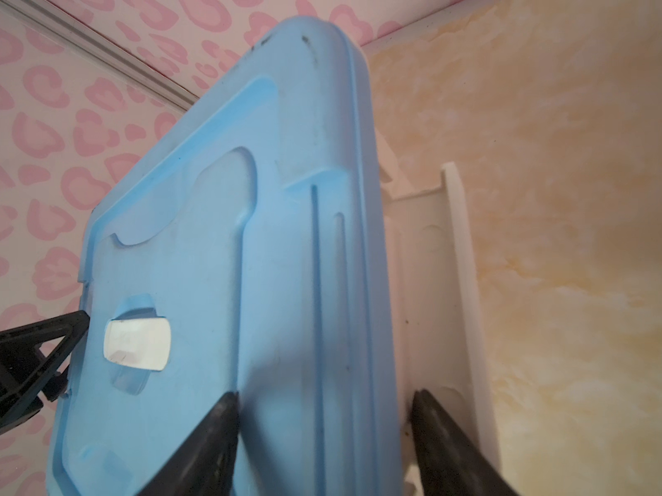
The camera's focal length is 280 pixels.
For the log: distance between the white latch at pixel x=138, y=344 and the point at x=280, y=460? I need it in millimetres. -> 124 millimetres
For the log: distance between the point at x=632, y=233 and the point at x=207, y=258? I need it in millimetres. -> 240 millimetres
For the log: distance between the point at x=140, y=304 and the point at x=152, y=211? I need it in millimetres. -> 57 millimetres
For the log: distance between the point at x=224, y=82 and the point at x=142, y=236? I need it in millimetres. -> 118 millimetres
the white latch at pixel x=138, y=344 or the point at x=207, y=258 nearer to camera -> the point at x=207, y=258
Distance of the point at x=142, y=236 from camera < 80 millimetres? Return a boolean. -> false
